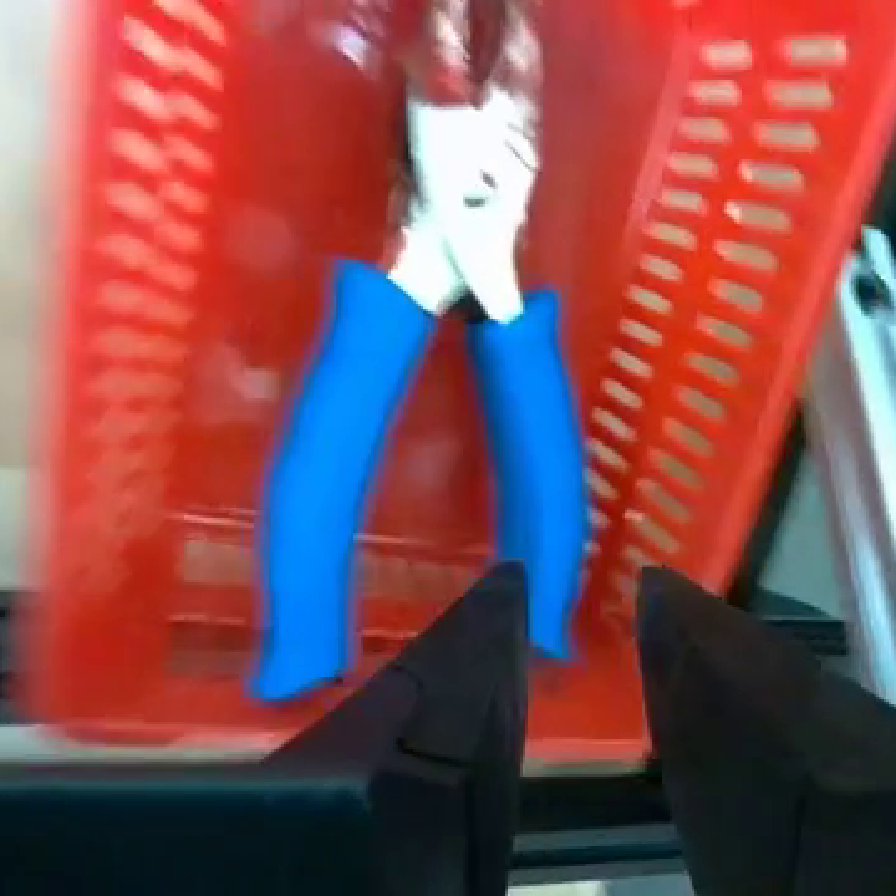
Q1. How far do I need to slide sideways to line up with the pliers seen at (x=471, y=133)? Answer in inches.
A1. I'd say 0.7 in left.

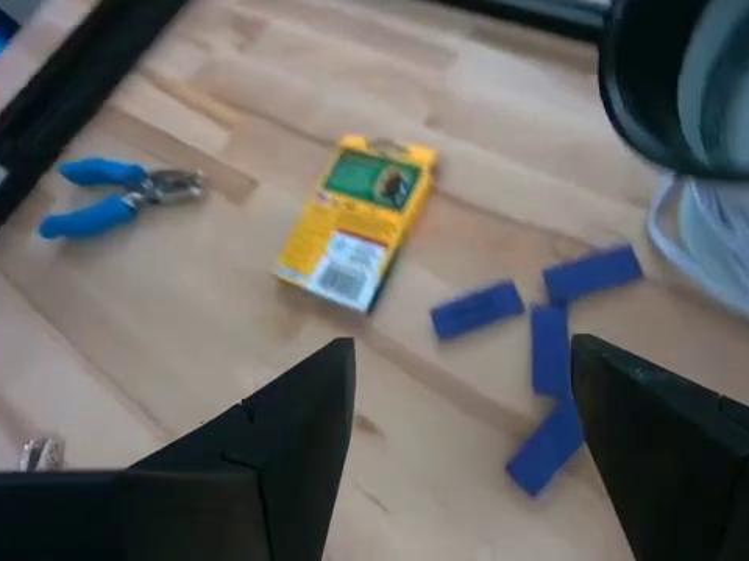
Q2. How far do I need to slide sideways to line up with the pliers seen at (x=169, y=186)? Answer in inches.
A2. I'd say 7.9 in left.

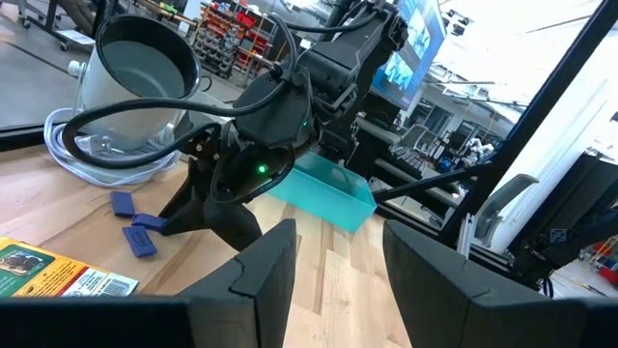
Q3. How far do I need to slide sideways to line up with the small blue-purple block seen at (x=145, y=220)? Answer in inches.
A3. I'd say 7.2 in left.

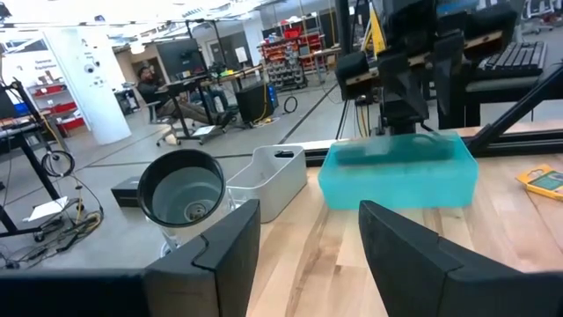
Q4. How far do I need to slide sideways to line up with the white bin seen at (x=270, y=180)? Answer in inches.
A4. I'd say 1.4 in left.

